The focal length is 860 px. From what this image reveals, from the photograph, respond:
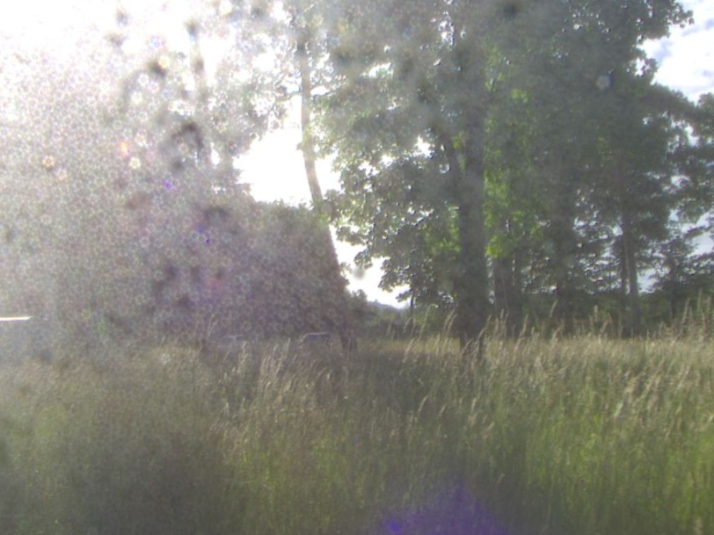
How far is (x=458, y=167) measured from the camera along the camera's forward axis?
753 inches

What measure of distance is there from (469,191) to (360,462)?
1497cm

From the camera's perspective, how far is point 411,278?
21745 mm

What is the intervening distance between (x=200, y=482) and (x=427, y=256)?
653 inches

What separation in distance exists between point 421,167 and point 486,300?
13.6 ft

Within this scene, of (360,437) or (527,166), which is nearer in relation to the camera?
(360,437)

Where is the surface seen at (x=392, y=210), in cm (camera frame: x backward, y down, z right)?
(-1863, -115, 73)

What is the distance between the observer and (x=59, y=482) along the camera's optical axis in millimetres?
4838

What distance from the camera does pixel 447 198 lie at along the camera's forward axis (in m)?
18.3

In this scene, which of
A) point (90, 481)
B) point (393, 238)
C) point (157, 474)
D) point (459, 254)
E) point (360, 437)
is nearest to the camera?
point (360, 437)

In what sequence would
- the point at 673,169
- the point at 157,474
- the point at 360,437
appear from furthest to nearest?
the point at 673,169
the point at 157,474
the point at 360,437

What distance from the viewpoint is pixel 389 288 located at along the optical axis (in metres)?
20.6

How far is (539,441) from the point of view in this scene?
4.48 meters

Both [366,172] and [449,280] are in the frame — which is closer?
[366,172]

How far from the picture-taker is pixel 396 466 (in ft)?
15.8

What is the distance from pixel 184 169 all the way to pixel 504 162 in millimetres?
10092

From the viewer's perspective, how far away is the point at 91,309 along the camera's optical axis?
15.6m

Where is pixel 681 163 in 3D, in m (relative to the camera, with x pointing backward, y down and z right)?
(-45.40, -4.90, 16.12)

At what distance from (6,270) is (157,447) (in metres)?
52.1

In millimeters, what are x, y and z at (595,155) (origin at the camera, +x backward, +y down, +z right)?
(-17809, -2091, 4693)

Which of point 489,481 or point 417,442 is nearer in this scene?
point 489,481

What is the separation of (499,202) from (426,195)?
3147mm

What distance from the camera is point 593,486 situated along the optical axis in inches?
175
